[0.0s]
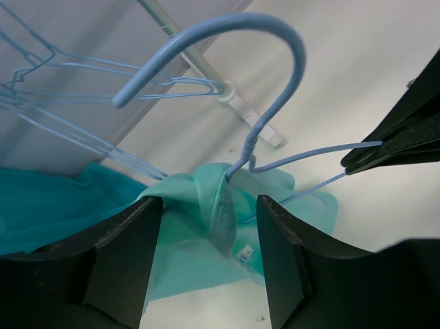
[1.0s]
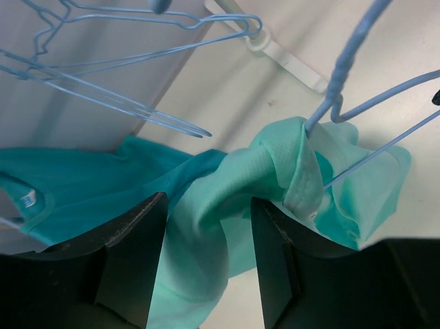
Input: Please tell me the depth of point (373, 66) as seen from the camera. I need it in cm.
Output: 48.5 cm
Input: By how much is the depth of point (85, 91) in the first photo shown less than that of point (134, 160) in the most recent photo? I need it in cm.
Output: 10.4 cm
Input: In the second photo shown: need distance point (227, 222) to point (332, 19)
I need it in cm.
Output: 54.9 cm
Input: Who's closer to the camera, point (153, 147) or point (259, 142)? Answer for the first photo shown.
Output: point (259, 142)
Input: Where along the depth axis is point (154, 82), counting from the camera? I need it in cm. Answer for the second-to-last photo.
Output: 71.7 cm
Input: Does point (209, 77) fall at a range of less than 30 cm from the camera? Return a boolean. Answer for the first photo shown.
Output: false
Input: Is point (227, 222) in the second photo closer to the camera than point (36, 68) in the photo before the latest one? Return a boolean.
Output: true
